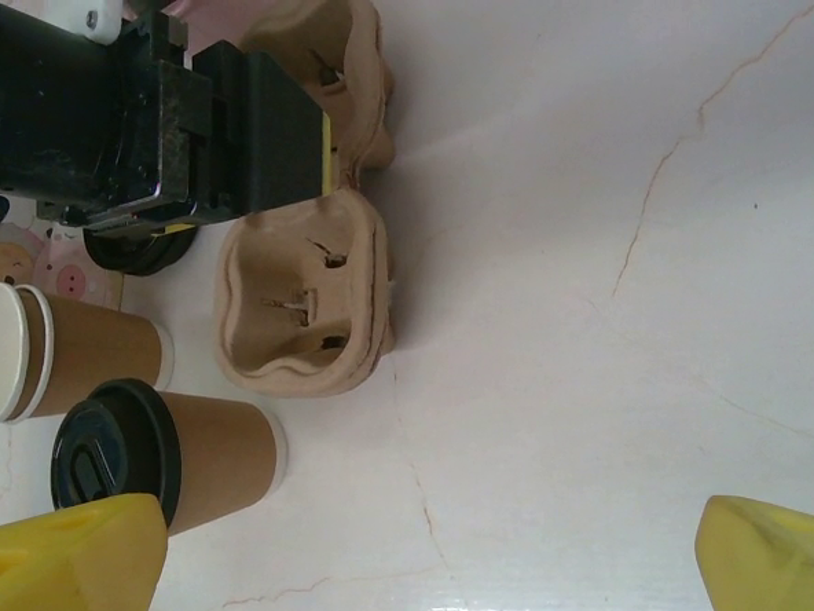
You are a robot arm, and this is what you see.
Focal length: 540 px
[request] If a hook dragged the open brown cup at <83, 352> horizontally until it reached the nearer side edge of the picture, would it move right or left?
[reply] Left
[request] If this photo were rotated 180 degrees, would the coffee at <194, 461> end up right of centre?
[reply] Yes
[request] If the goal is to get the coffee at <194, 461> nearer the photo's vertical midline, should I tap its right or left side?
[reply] Left
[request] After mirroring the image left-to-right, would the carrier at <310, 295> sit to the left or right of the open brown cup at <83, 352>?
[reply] Left
